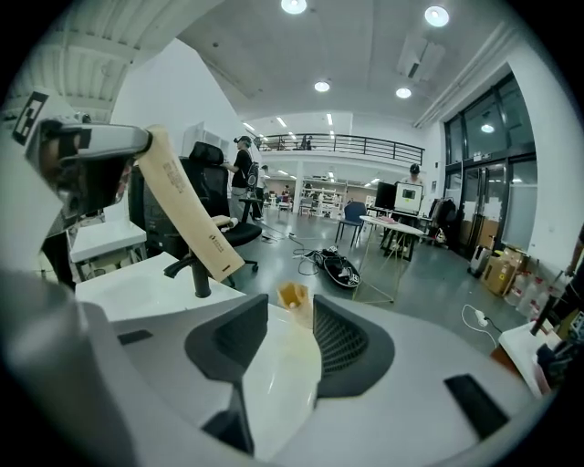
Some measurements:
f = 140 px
What's the camera's distance to the surface at (264, 276)? Approximately 1.261 m
How much distance separates the camera from the desk at pixel (408, 229)? It may not be in the frame, in which case answer "absent". Approximately 0.817 m
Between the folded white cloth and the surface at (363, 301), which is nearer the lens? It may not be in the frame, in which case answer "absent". absent
Looking at this photo, what's the depth of the long beige toothbrush box? It may not be in the frame, in which case answer "absent". Approximately 0.130 m
